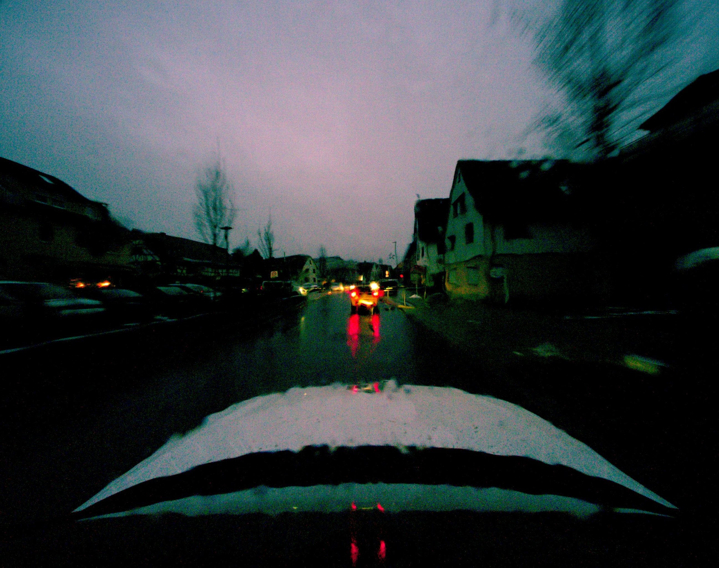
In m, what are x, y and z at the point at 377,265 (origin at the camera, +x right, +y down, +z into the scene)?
(2.82, -3.58, 58.46)

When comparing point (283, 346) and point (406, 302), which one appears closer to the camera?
point (283, 346)

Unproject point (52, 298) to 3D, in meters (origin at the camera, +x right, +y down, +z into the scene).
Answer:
(-6.38, 0.33, 5.51)

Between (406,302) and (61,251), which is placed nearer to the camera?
(406,302)

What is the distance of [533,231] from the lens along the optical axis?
15753 mm

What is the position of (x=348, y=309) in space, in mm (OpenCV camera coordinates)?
(-878, 1498, 14849)

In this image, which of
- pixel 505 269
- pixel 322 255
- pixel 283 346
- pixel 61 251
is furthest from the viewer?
pixel 322 255

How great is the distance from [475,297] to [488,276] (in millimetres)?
2103

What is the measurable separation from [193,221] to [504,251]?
15836mm

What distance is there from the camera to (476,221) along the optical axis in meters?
16.7

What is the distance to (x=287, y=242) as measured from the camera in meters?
38.8

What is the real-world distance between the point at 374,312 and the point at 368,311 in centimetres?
32

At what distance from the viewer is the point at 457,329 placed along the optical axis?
825 centimetres

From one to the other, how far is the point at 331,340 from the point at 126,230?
1205 inches

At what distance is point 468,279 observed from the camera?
61.6 feet

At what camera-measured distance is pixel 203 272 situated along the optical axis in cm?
4871

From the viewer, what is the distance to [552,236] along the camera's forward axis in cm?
1581

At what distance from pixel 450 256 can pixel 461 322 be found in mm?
13568

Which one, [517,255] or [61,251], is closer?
[517,255]

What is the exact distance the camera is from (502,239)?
15.8m

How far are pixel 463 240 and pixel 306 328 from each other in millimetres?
13979

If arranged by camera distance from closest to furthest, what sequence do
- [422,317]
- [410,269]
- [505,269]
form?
[422,317] < [505,269] < [410,269]

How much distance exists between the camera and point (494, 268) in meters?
15.4
